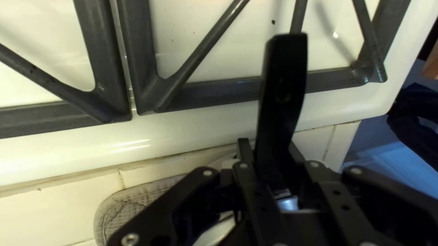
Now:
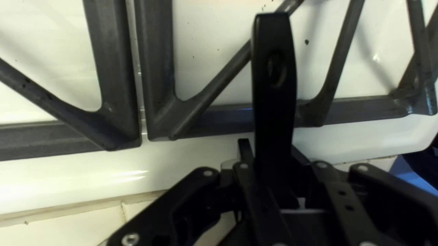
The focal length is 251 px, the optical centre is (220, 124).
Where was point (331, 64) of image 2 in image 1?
hidden
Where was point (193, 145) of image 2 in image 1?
[177, 117]
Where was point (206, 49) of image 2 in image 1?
[183, 32]
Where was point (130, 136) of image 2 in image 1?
[122, 111]
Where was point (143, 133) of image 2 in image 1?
[133, 109]
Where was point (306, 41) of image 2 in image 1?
[273, 21]
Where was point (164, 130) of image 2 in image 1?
[149, 104]
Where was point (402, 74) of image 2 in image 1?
[361, 47]
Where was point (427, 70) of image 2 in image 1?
[373, 43]
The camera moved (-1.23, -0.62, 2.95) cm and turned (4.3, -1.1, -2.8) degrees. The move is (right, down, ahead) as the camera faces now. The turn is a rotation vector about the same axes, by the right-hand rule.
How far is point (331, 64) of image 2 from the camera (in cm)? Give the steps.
Same point in image 1: hidden, so can't triangulate
Depth by eye ≈ 15.3 cm
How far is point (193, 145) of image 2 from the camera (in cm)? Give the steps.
Same point in image 1: (177, 117)
Lens distortion: small
With the camera's turn undone = (177, 117) rotated by (-4.3, 1.1, 2.8) degrees = (182, 134)
Disparity in x = 182 − 193 = -11 px
Pixels from centre = 182 − 220 = -38 px
Depth = (focal length × move right − pixels from centre × move ahead) / disparity = (251 × (-1.23) − (-38) × 2.95) / (-11) = (-308.73 − (-112.1)) / (-11) = -196.63 / (-11) = 17.9 cm
